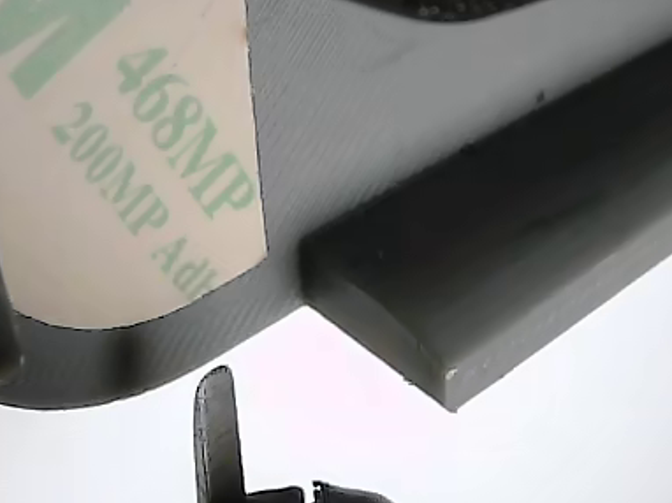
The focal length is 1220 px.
<question>Assess if the spot at (x=507, y=266) is at a larger distance from the camera than the tape strip @ (x=104, y=125). (Y/N)</question>
<answer>Y</answer>
<question>How far back from the lens is the raised bar @ (x=593, y=197) (centimeters)? Leave out the unit.</question>
<answer>12.8</answer>
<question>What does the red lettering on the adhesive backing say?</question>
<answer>The lettering is green, and includes "468MP".</answer>
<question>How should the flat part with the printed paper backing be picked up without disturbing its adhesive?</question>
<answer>Grip it by the bare dark plastic, such as the thick bar, and avoid catching or peeling the edge of the paper backing.</answer>
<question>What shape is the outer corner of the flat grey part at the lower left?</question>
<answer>The corner is rounded, curving smoothly along its edge.</answer>
<question>Does the spot at (x=314, y=211) appear deeper in the image than the spot at (x=76, y=157)? (Y/N)</question>
<answer>Y</answer>
